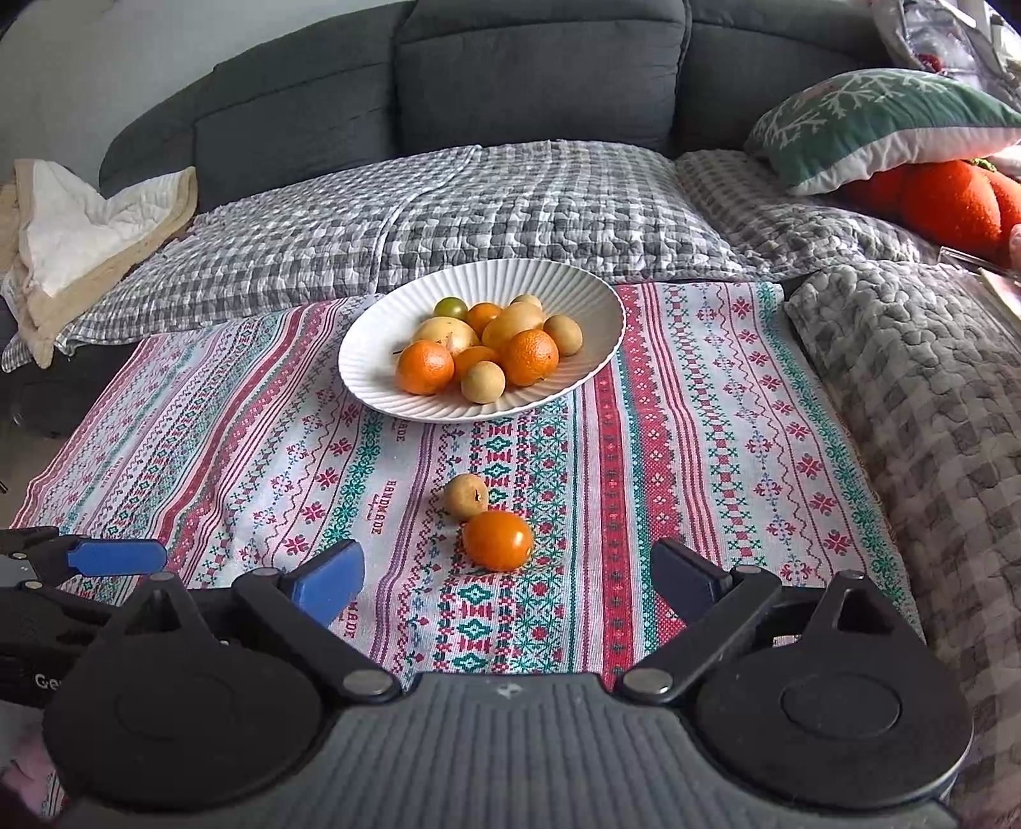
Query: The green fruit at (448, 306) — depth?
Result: 14.4 inches
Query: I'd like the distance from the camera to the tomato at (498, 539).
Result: 8.9 inches
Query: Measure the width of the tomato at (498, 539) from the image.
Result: 1.4 inches
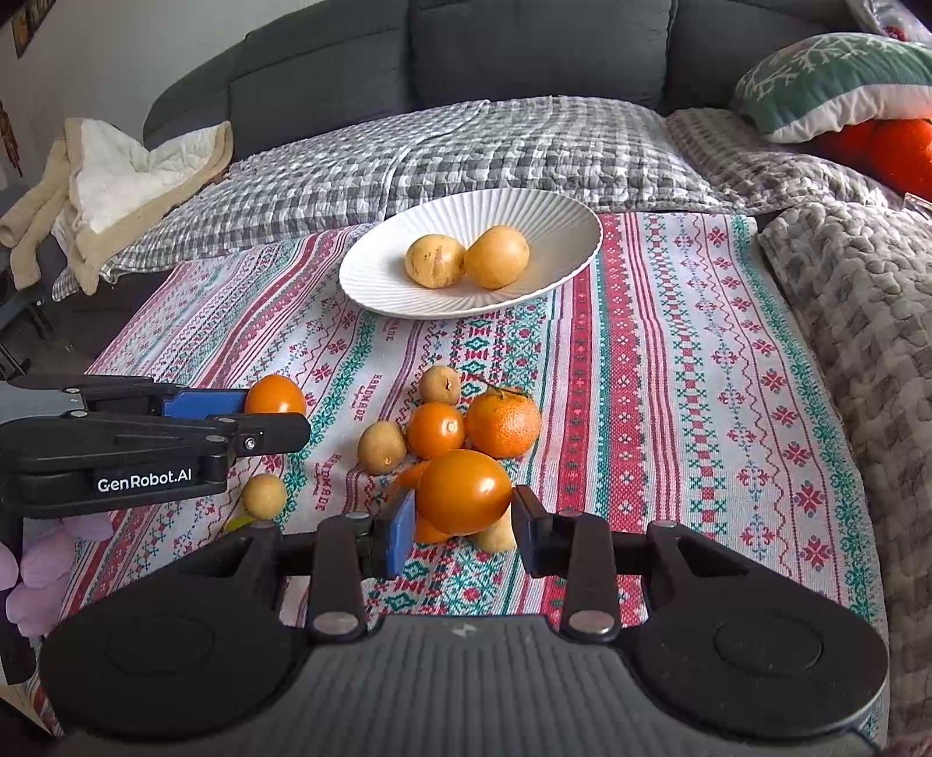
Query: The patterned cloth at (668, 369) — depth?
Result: 9.3 inches
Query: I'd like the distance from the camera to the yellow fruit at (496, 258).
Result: 12.0 inches
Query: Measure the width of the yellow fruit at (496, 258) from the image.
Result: 2.0 inches
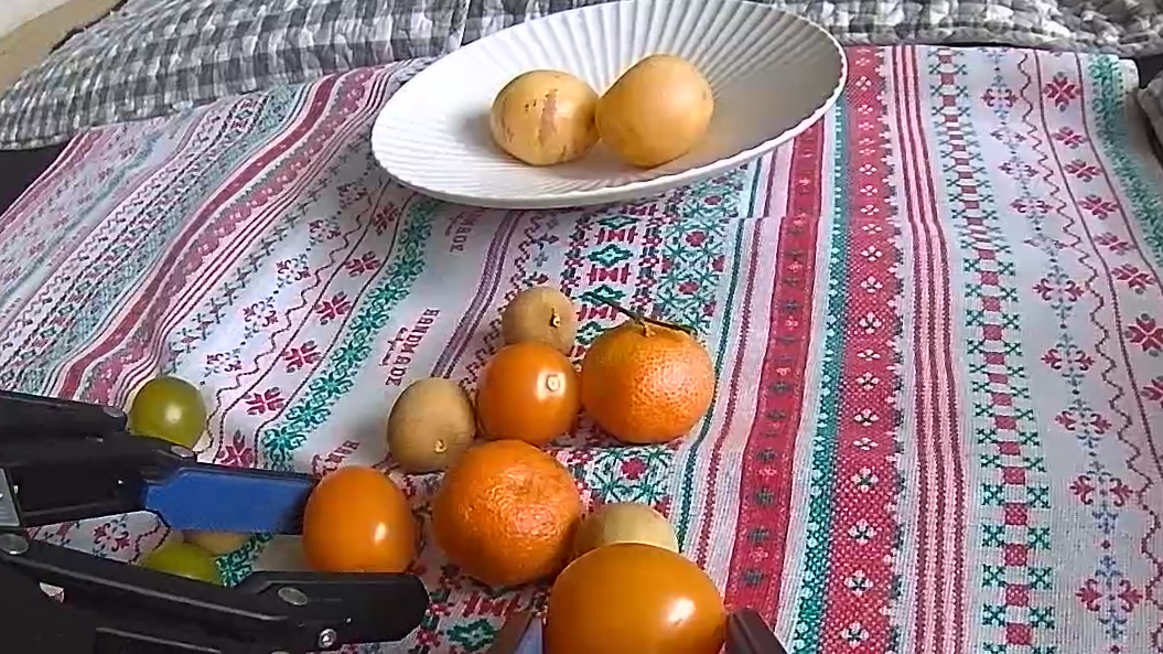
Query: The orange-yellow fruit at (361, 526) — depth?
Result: 8.2 inches
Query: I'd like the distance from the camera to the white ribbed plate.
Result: 13.6 inches
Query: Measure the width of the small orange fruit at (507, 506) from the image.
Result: 1.4 inches
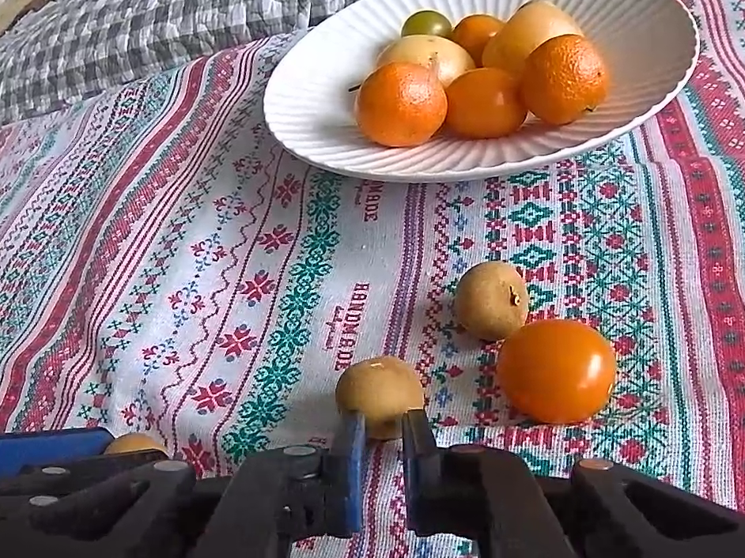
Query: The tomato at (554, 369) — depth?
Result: 6.2 inches
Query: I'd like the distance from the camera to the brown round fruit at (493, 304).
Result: 7.2 inches
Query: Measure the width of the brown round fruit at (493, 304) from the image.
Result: 0.9 inches
